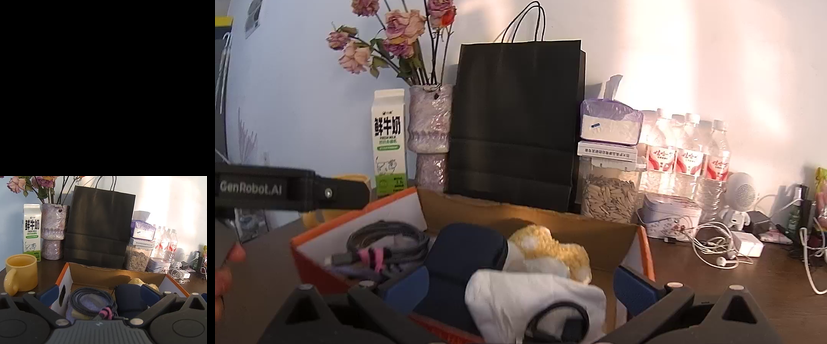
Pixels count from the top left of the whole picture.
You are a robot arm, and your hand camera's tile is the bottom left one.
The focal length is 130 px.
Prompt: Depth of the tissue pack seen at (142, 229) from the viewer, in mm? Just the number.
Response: 490

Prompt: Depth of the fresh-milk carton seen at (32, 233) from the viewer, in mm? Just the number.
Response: 425

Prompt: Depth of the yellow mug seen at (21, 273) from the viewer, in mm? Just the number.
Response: 270

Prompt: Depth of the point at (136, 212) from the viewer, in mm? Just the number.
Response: 566

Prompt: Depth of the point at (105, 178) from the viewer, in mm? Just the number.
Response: 522

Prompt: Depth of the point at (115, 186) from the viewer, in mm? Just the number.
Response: 541

